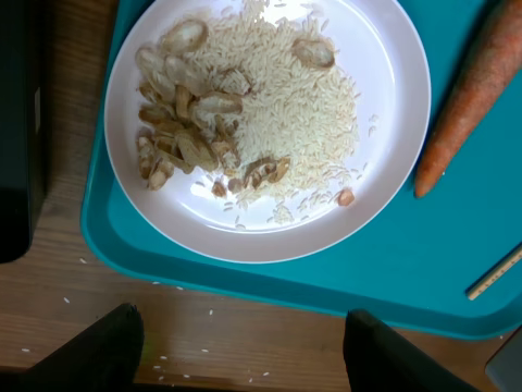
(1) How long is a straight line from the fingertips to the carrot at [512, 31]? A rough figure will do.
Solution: 8 in
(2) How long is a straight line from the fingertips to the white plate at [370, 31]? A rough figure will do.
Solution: 7 in
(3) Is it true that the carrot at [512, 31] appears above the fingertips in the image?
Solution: yes
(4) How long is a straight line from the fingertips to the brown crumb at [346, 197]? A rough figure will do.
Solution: 7 in
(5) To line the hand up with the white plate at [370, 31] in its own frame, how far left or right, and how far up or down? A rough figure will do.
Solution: 3 in right, 3 in up
